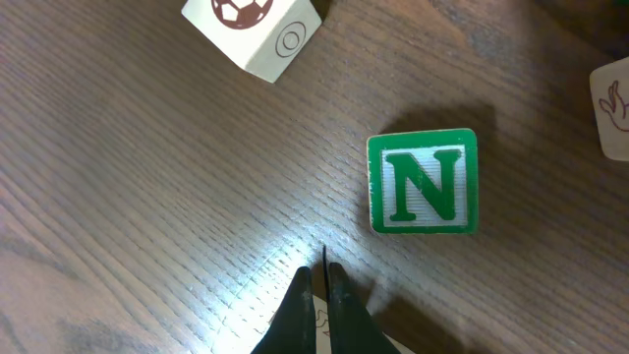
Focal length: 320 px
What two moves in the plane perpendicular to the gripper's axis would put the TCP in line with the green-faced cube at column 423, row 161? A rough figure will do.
Right by 3 centimeters and up by 4 centimeters
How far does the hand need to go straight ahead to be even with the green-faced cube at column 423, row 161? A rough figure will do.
About 1 centimeter
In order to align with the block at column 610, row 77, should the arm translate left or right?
Right
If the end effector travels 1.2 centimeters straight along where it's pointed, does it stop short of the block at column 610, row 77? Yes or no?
Yes
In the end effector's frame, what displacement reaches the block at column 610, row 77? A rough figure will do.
Right by 9 centimeters, up by 6 centimeters and forward by 2 centimeters
